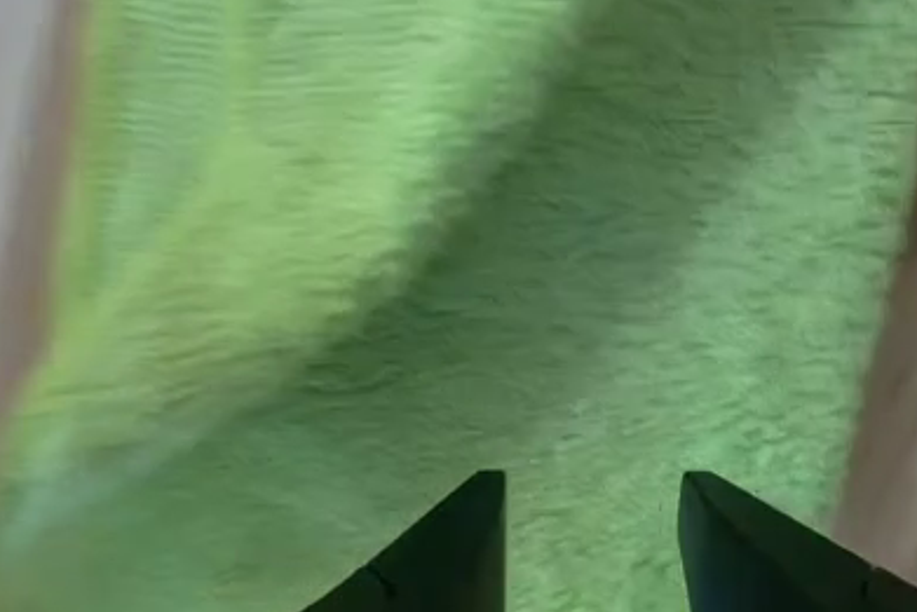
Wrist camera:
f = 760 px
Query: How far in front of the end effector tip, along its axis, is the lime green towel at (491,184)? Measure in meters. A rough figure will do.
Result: 0.04
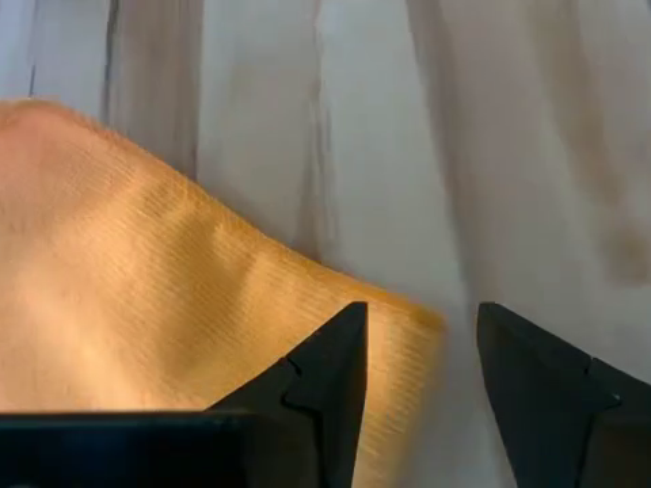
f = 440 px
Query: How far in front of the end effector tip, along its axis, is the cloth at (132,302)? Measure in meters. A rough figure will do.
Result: 0.03
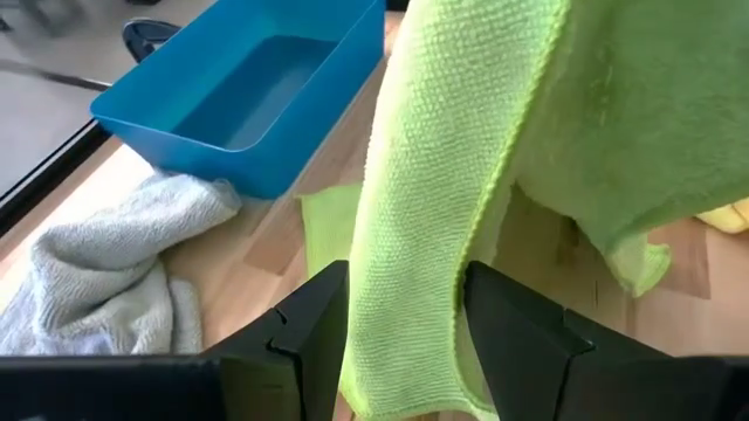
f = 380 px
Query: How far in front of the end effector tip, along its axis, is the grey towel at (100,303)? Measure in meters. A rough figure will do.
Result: 0.11
